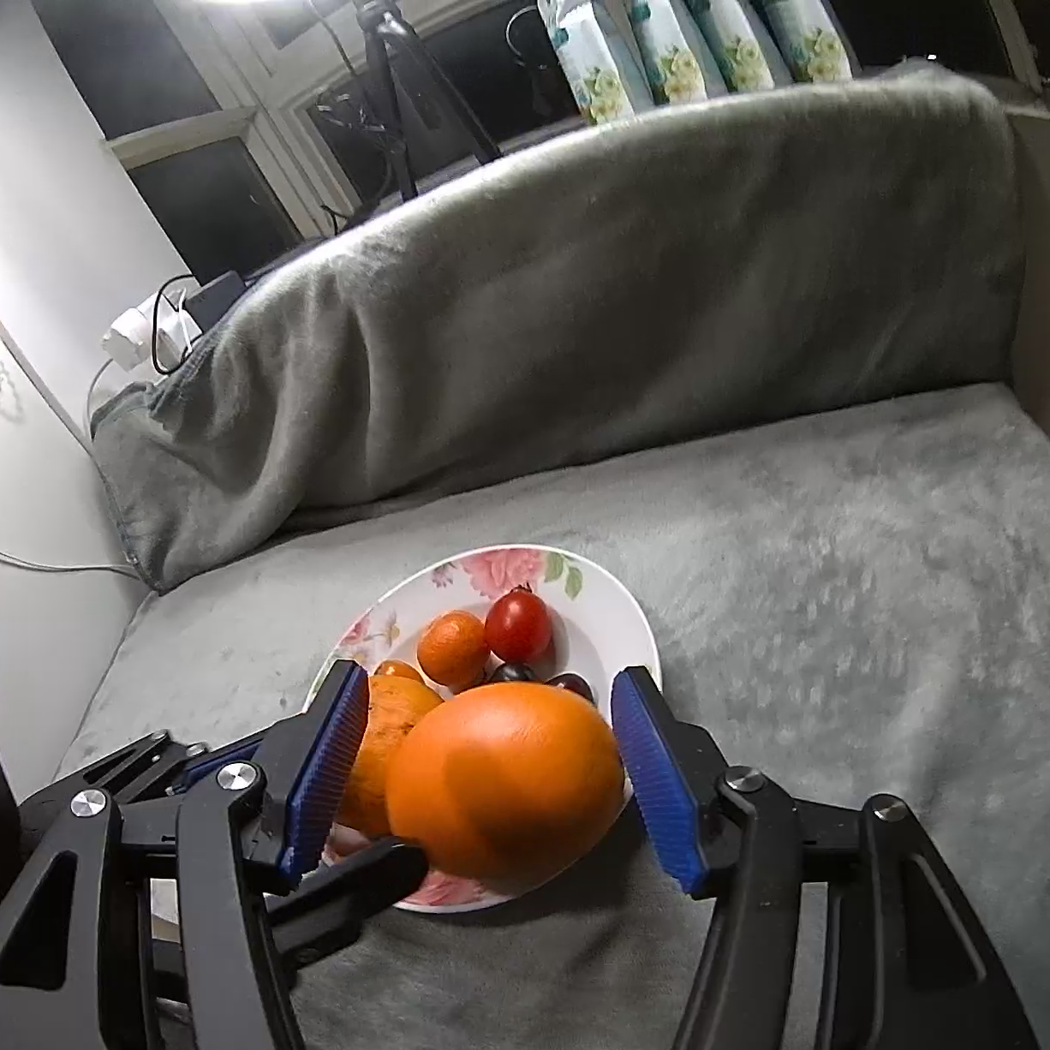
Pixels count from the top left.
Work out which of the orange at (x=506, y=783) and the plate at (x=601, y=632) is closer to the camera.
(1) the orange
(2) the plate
(1)
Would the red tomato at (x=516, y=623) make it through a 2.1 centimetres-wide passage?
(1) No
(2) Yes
(1)
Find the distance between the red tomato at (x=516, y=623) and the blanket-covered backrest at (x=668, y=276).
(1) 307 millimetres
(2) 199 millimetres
(2)
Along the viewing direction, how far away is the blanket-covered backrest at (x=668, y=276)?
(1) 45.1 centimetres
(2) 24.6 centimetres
(2)
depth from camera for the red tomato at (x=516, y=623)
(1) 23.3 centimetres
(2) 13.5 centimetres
(1)
